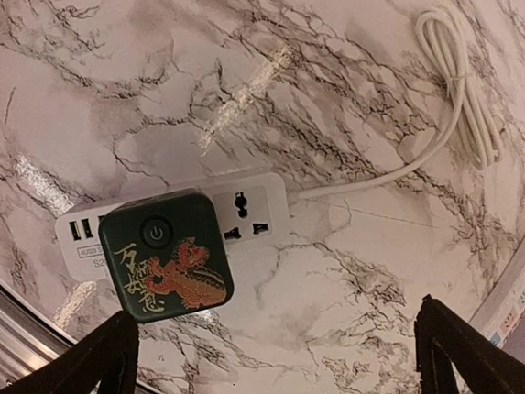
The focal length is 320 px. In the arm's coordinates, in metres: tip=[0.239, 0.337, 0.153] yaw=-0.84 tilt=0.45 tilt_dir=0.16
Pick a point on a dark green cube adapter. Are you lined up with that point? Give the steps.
Dark green cube adapter: pixel (161, 242)
Spot straight below the gripper: (226, 239)
Offset right in the image ≈ -0.036 m
Offset up in the image ≈ 0.019 m
Image right, in the arm's axes = (cos(yaw), sin(yaw)) = (cos(-0.84), sin(-0.84)) = (0.667, -0.745)
Image up, in the arm's axes = (-sin(yaw), cos(yaw)) = (0.745, 0.667)
Move = offset right · image right + offset up · image up = -0.036 · (0.667, -0.745) + 0.019 · (0.745, 0.667) = (-0.010, 0.039) m
New position = tip + move = (0.239, 0.337) + (-0.010, 0.039) = (0.229, 0.376) m
Length of the move = √((-0.010)² + 0.039²) = 0.040 m
Lined up (within 0.02 m)? 0.040 ≥ 0.02, so no
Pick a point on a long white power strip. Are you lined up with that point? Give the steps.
Long white power strip: pixel (497, 316)
Spot straight below the gripper: (226, 239)
Offset right in the image ≈ 0.332 m
Offset up in the image ≈ -0.153 m
Image right, in the arm's axes = (cos(yaw), sin(yaw)) = (cos(-0.84), sin(-0.84)) = (0.667, -0.745)
Image up, in the arm's axes = (-sin(yaw), cos(yaw)) = (0.745, 0.667)
Move = offset right · image right + offset up · image up = 0.332 · (0.667, -0.745) + (-0.153) · (0.745, 0.667) = (0.107, -0.349) m
New position = tip + move = (0.239, 0.337) + (0.107, -0.349) = (0.346, -0.012) m
Length of the move = √(0.107² + (-0.349)²) = 0.365 m
Lined up (within 0.02 m)? 0.365 ≥ 0.02, so no
